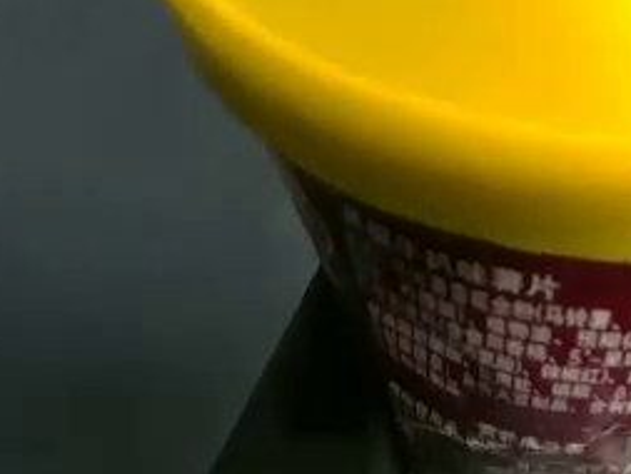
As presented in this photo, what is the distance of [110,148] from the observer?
30.2 cm

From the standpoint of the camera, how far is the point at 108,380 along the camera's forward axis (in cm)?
25.8

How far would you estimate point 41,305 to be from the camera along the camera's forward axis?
0.273 metres

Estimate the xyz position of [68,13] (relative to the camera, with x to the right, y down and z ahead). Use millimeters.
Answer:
(-91, -85, 337)

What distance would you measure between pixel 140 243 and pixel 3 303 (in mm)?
42

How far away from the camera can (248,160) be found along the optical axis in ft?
0.964

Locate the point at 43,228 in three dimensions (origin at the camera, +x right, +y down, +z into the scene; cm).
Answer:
(-8.4, -0.3, 28.7)

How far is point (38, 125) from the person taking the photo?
310 millimetres

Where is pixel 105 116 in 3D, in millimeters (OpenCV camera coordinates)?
(-71, -43, 310)

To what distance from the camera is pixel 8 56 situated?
1.075 feet

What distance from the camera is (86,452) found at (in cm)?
24.8

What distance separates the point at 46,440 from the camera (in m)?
0.251

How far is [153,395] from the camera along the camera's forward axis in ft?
0.833
